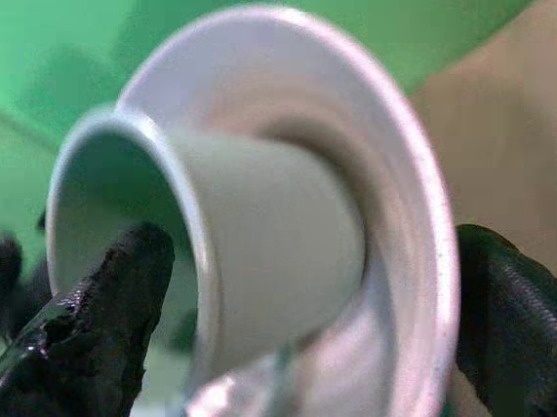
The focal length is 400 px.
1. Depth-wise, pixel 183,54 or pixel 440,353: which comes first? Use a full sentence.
Of pixel 183,54 and pixel 440,353, nearest the camera position is pixel 440,353.
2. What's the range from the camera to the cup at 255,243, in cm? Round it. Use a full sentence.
The distance from the camera to the cup at 255,243 comes out to 9 centimetres.
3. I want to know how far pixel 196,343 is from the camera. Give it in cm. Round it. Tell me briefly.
The z-distance from the camera to pixel 196,343 is 8 centimetres.
